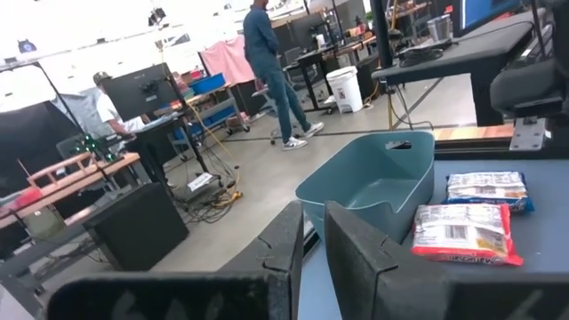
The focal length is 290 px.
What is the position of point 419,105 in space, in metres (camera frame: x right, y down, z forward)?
(1.572, -0.683, 3.408)

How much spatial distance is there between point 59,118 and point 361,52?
4.467 m

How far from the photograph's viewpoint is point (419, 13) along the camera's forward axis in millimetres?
4834

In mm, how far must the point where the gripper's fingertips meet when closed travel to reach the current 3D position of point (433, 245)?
389

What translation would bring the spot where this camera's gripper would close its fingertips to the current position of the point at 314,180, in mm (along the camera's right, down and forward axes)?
(45, 16, 471)

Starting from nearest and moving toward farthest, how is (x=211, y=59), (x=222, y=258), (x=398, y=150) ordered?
(x=398, y=150) < (x=222, y=258) < (x=211, y=59)

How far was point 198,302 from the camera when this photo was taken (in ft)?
0.117

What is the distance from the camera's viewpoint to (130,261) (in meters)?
2.213

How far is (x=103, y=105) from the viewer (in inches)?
113.30

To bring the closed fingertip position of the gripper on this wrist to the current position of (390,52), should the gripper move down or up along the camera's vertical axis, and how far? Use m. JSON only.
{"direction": "up", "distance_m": 0.458}

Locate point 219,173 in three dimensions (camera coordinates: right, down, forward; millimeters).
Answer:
(-877, 143, 3724)

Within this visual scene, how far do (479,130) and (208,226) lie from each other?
239.1 cm

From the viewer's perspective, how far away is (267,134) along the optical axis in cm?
478.7

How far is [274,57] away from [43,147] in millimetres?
2827

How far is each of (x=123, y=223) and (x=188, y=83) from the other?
3663mm

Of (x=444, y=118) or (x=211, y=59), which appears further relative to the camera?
(x=211, y=59)

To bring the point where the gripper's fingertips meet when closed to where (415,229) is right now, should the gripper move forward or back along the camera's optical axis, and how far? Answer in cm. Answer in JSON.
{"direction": "forward", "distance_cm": 35.0}

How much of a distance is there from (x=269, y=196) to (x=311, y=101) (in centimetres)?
279.0

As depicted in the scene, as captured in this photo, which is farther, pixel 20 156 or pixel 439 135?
pixel 20 156

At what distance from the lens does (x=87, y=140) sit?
99.86 inches

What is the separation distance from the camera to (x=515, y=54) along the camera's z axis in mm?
891

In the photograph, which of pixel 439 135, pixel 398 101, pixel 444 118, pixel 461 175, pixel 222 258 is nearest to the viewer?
pixel 461 175

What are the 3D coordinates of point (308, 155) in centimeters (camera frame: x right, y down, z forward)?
(24.5, -8.9, 336.1)

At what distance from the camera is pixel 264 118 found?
5.815 metres

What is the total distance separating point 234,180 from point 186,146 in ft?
6.224

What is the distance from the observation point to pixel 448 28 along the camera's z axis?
1.253 m

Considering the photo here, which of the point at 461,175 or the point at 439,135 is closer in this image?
the point at 461,175
